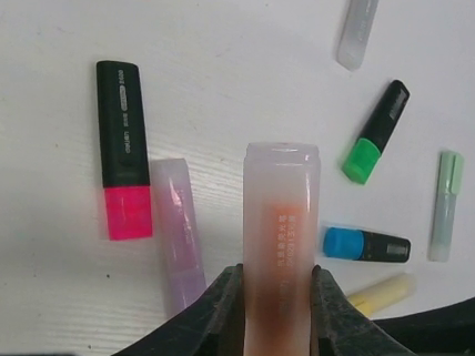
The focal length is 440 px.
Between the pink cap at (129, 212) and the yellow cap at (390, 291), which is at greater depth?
the yellow cap

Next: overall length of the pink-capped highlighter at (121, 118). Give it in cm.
10.3cm

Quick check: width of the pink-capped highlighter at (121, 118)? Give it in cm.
2.5cm

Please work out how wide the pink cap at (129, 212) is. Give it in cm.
2.5cm

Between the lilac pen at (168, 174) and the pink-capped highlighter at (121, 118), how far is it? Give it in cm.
4.3cm

